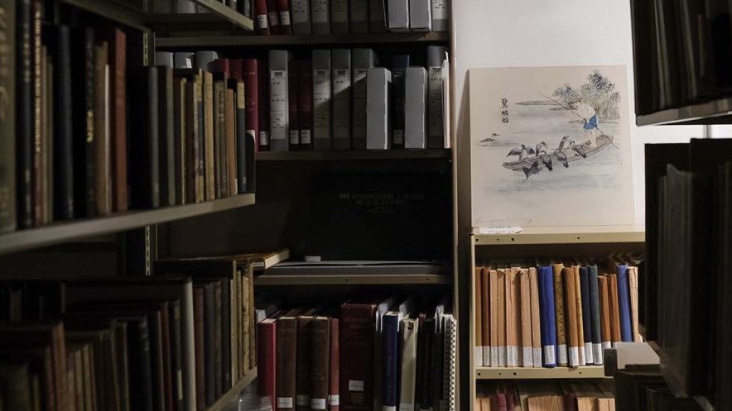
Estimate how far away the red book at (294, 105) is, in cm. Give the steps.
Opposite edges: (294, 61), (294, 149)
Real size: about 29.0 cm
Size in pixels = 149 - 61 = 88 px
Focal length: about 660 px
Distance = focal length * real size / size in pixels = 660 * 29.0 / 88 = 217.5 cm
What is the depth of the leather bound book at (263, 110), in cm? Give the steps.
Opposite edges: (263, 59), (263, 150)
Real size: about 30.0 cm
Size in pixels = 150 - 59 = 91 px
Distance = focal length * real size / size in pixels = 660 * 30.0 / 91 = 217.6 cm
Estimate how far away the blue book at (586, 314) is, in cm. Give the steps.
Opposite edges: (583, 267), (587, 363)
Real size: about 31.5 cm
Size in pixels = sqrt((587 - 583)^2 + (363 - 267)^2) = 96 px
Distance = focal length * real size / size in pixels = 660 * 31.5 / 96 = 216.6 cm
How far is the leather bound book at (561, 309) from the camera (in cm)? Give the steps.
Opposite edges: (558, 263), (563, 366)
Real size: about 33.9 cm
Size in pixels = sqrt((563 - 558)^2 + (366 - 263)^2) = 103 px
Distance = focal length * real size / size in pixels = 660 * 33.9 / 103 = 217.2 cm
